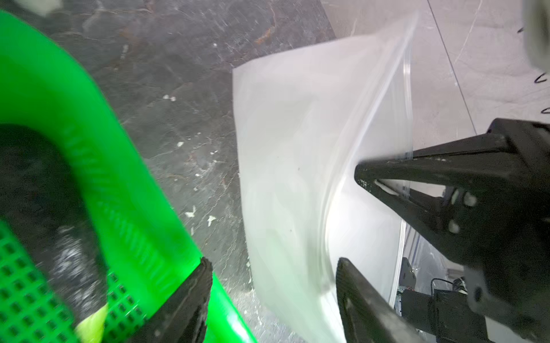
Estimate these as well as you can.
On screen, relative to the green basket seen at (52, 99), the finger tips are lower.
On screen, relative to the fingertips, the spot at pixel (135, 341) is lower.
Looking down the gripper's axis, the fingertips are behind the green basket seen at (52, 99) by 5.2 centimetres.
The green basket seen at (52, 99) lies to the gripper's left.
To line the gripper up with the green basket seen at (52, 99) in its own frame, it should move 12.7 centimetres to the left and 6.9 centimetres up.
